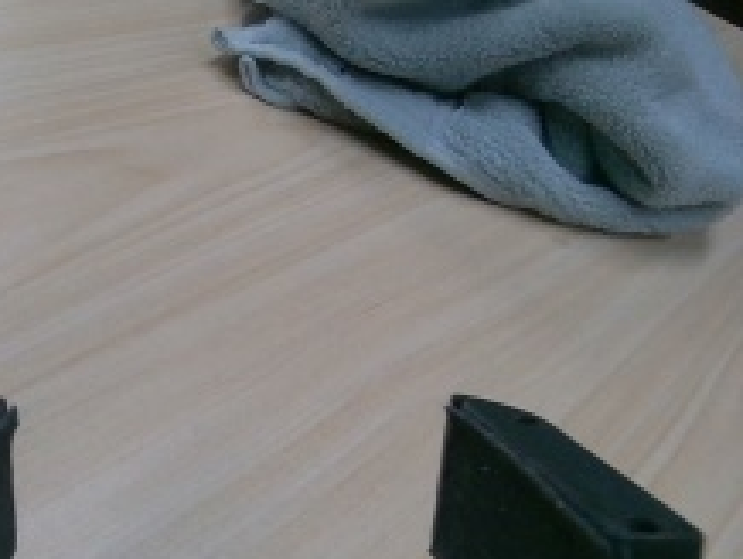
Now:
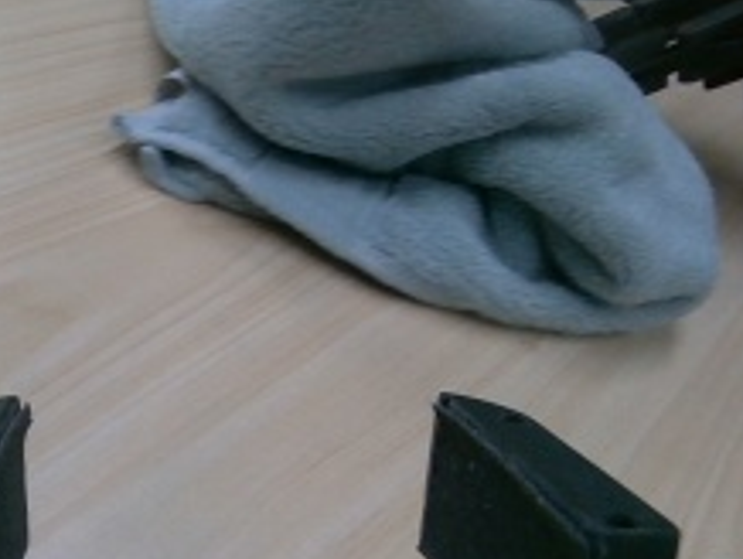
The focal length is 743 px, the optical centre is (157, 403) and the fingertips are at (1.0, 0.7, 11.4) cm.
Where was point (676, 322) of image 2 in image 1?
[709, 225]
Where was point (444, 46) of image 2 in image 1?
out of view
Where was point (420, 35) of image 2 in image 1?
out of view
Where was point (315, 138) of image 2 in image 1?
[391, 60]
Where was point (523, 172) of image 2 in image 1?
[575, 88]
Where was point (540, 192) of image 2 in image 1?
[590, 106]
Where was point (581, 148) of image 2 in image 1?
[629, 66]
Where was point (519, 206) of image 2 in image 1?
[572, 118]
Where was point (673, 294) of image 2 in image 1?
[703, 200]
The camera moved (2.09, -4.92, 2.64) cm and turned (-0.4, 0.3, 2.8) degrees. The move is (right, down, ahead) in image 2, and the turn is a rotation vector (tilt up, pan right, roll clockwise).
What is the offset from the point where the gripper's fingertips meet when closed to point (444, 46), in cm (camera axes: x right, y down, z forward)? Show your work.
Match in image 1: out of view, so can't triangulate
Depth by eye ≈ 21.8 cm
Right of the camera = (x − centre x) × depth / focal length = (444 − 157) × 21.8 / 743 = 8.4 cm
Down from the camera = (y − centre y) × depth / focal length = (46 − 403) × 21.8 / 743 = -10.5 cm
Offset = (right, down, depth) − fingertips = (8.4, -10.5, 21.8) − (1.0, 0.7, 11.4) = (7.4, -11.2, 10.4) cm
If I closed now, would that point be between the fingertips? no
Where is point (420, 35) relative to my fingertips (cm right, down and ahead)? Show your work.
Match in image 1: out of view, so can't triangulate
Depth by eye ≈ 21.6 cm
Right of the camera = (x − centre x) × depth / focal length = (420 − 157) × 21.6 / 743 = 7.6 cm
Down from the camera = (y − centre y) × depth / focal length = (35 − 403) × 21.6 / 743 = -10.7 cm
Offset = (right, down, depth) − fingertips = (7.6, -10.7, 21.6) − (1.0, 0.7, 11.4) = (6.6, -11.4, 10.2) cm
If I closed now, would that point be between the fingertips? no
